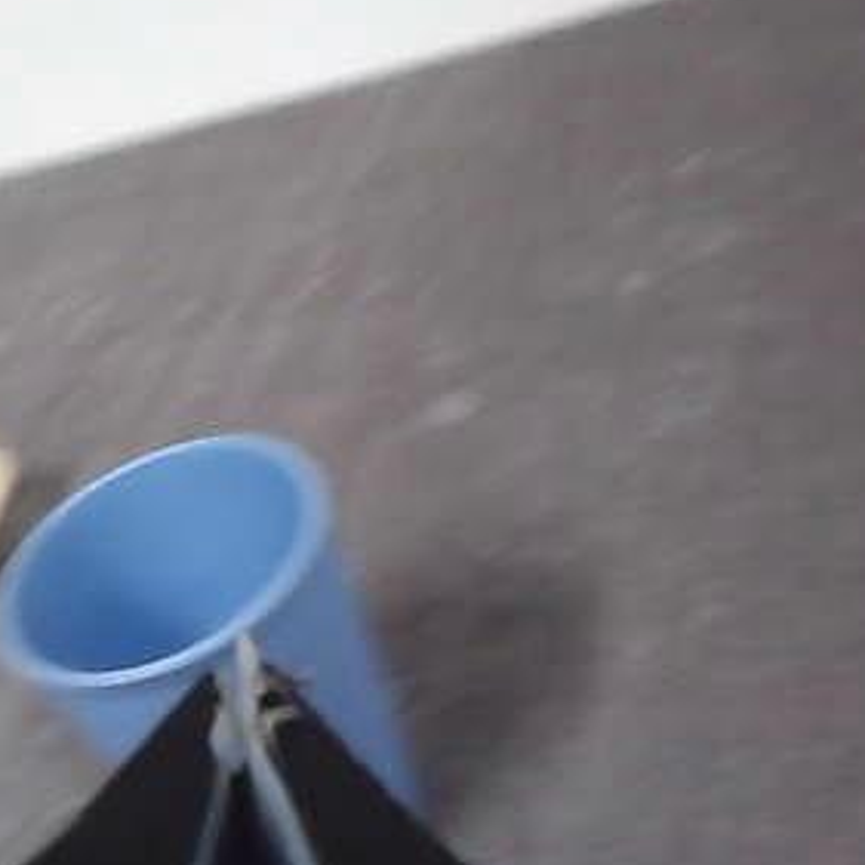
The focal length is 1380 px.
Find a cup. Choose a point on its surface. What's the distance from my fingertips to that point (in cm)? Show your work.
Where the fingertips would meet: pixel (241, 706), depth ≈ 13.4 cm
Cup: pixel (195, 549), depth ≈ 36.6 cm
Forward = object depth − fingertip depth = 36.6 − 13.4 = 23.2 cm
Right of the fingertips ≈ -1.2 cm
Down from the fingertips ≈ 0.3 cm
Straight-line distance = √(forward² + right² + down²) = √(23.2² + (-1.2)² + 0.3²) = 23.2 cm
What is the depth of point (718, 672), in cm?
36.5
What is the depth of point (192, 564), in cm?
36.8
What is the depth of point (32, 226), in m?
0.807
